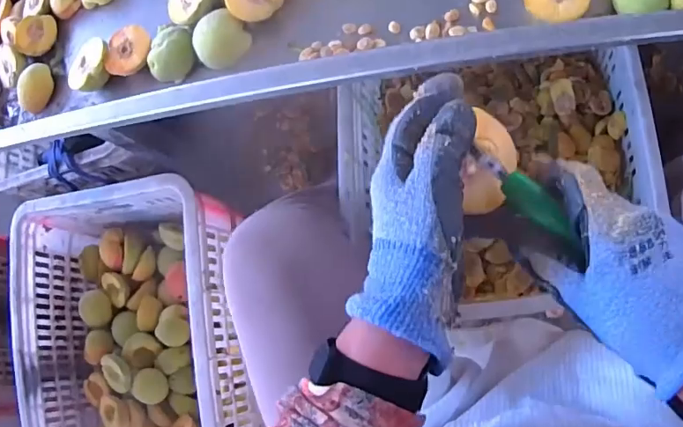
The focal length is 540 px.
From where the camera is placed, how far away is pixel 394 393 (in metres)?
0.283

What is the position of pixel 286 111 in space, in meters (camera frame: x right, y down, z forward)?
(-0.098, -0.178, 0.938)

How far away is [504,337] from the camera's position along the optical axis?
1.977ft

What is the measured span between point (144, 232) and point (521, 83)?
59.9 cm

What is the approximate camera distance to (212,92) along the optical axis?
480 mm

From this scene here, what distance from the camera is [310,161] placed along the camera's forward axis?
3.014 feet

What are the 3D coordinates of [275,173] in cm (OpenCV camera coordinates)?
(-11.4, -6.8, 93.5)

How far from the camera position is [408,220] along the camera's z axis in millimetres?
279

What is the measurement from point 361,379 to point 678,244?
187 millimetres

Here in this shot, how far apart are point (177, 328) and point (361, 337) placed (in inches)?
21.94

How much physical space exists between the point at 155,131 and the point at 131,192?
37.6 cm

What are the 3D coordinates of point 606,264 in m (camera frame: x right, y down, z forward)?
(0.132, 0.028, 0.250)

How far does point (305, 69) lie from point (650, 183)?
1.239 ft

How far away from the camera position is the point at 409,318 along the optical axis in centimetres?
27.0

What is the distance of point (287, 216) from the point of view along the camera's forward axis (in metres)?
0.472

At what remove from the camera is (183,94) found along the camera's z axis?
48.8 cm

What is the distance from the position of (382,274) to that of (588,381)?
27.5cm

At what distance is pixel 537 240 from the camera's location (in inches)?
11.42
